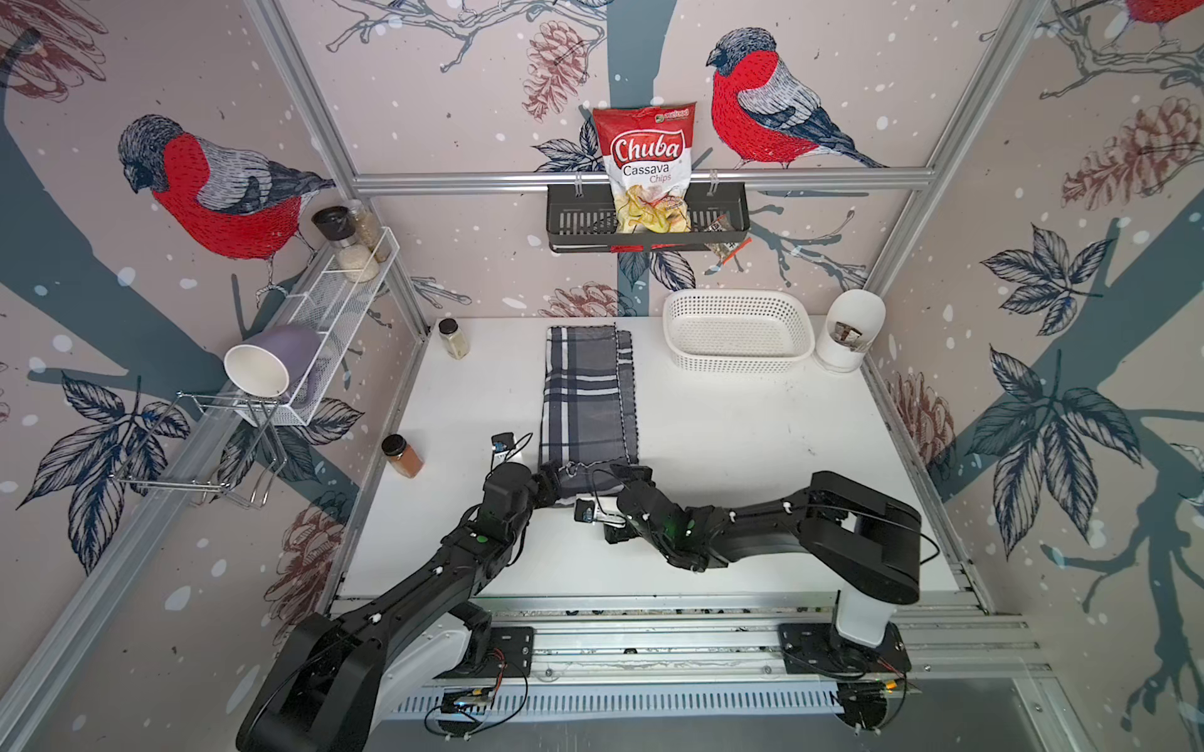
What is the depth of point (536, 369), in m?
1.156
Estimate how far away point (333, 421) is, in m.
0.923
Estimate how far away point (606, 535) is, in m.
0.810
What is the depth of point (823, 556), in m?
0.469
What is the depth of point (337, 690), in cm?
40.8
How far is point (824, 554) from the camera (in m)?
0.466
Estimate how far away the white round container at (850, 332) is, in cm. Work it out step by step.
Actual size ≈ 20.4 cm
Edge pixels: (840, 374), (861, 291)
Apparent size = sqrt((861 - 840)^2 + (374 - 291)^2) = 86 px
Focal length ≈ 460 px
Depth = focal length * actual size / apparent size = 460 * 20.4 / 86 = 109.1 cm
